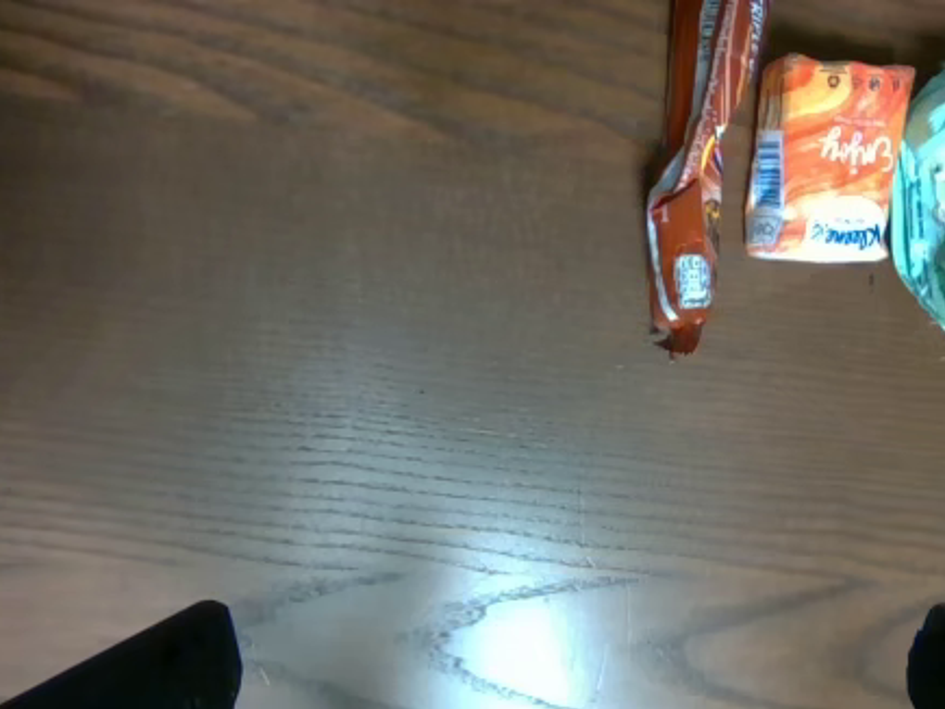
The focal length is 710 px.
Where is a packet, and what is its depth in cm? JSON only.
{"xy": [830, 127], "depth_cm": 25.8}
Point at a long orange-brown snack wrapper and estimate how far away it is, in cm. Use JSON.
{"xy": [713, 44], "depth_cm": 24.6}
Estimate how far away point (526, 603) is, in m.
0.321
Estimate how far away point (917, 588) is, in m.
0.347
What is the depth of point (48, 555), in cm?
28.7
